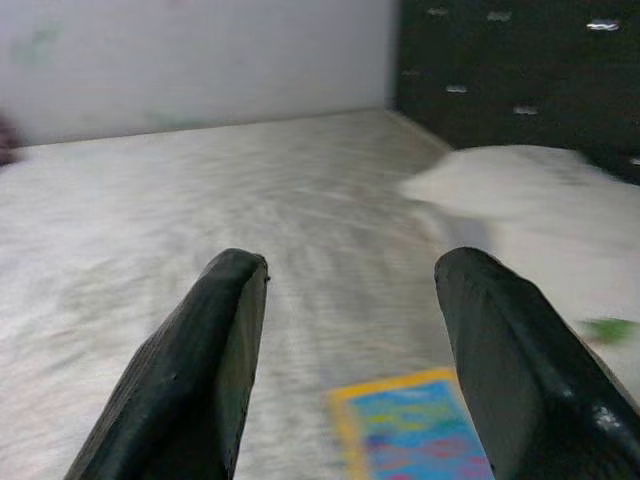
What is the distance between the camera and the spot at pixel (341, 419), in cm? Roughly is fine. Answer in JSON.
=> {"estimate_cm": 47}
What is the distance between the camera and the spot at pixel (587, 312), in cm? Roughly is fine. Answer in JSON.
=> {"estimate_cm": 44}
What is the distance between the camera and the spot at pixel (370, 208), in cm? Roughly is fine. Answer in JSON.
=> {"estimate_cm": 88}
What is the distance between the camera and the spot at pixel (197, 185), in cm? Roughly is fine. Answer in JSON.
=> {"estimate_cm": 100}
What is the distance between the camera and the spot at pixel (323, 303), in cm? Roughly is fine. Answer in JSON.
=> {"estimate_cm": 64}
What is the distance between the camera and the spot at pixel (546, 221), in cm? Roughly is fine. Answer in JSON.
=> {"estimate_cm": 54}
